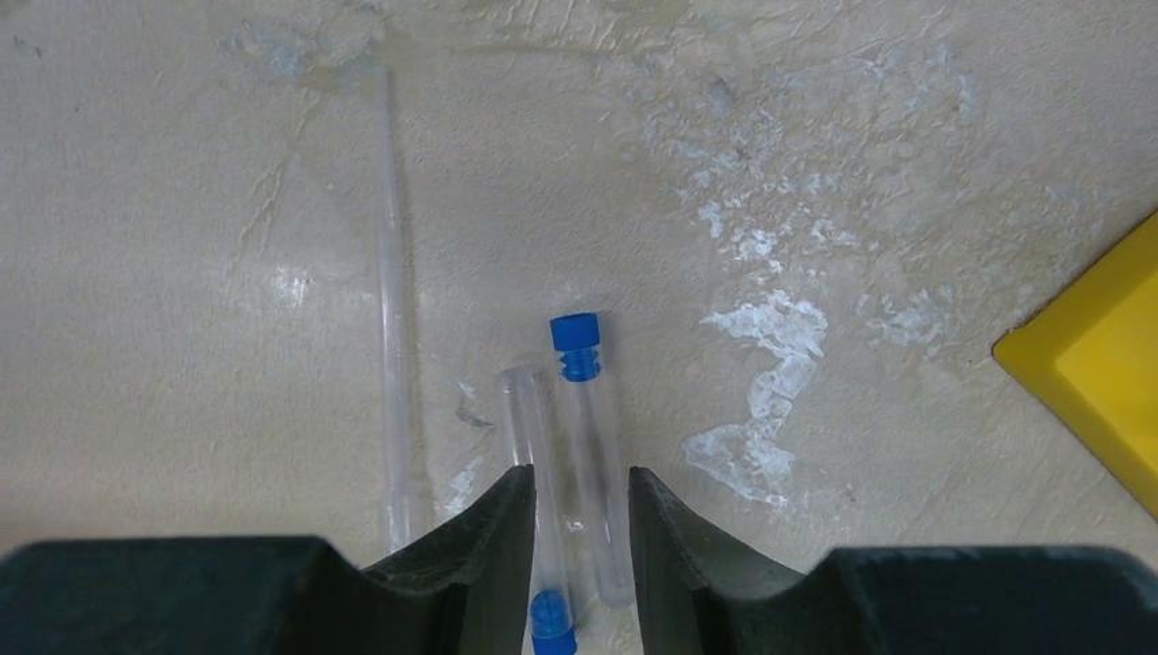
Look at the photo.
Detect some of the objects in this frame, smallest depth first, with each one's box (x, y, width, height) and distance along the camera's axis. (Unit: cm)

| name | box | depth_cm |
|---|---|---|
| yellow box | [994, 213, 164, 306] | 14.5 |
| clear tube with blue cap | [550, 312, 85, 297] | 16.8 |
| clear tube with blue cap | [494, 366, 82, 289] | 17.0 |
| clear plastic pipette | [376, 68, 45, 486] | 17.6 |

